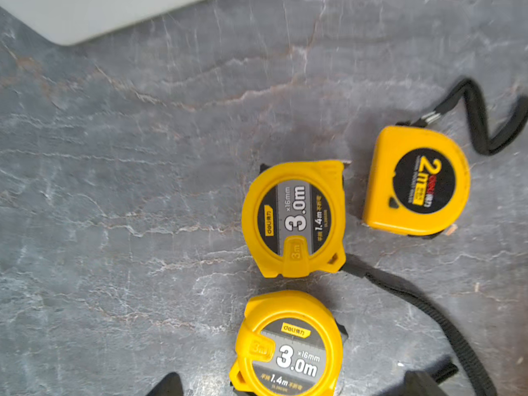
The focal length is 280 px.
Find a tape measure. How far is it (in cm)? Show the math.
Pixel: (287, 366)
Endpoints: (238, 334), (341, 364)
Apparent size = sqrt((341 - 238)^2 + (364 - 334)^2) = 107 px
Real size: about 5.8 cm
Depth = focal length * real size / apparent size = 280 * 5.8 / 107 = 15.2 cm
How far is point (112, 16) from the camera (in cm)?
16.6
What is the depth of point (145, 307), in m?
0.180
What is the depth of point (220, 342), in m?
0.181
